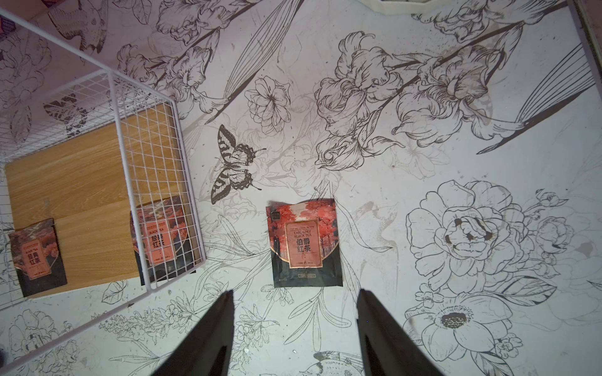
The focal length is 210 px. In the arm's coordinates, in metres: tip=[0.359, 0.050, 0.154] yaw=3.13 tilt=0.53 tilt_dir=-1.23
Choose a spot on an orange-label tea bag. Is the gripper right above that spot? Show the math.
Orange-label tea bag: pixel (157, 239)
Spot straight below the gripper: (322, 237)
Error right in the image: about -0.199 m
Error up in the image: about -0.007 m
Image right, in the arm's axes = (cos(yaw), sin(yaw)) = (cos(3.13), sin(3.13)) = (-1.000, 0.012)
Image up, in the arm's axes = (-sin(yaw), cos(yaw)) = (-0.012, -1.000)
Move = error right * image right + error up * image up = -0.199 * (-1.000, 0.012) + (-0.007) * (-0.012, -1.000) = (0.199, 0.005) m
Goal = tip + move = (0.359, 0.050) + (0.199, 0.005) = (0.558, 0.055) m
Distance to move = sqrt(0.199^2 + 0.005^2) = 0.199 m
Lined up (within 0.02 m)? 0.199 >= 0.02, so no
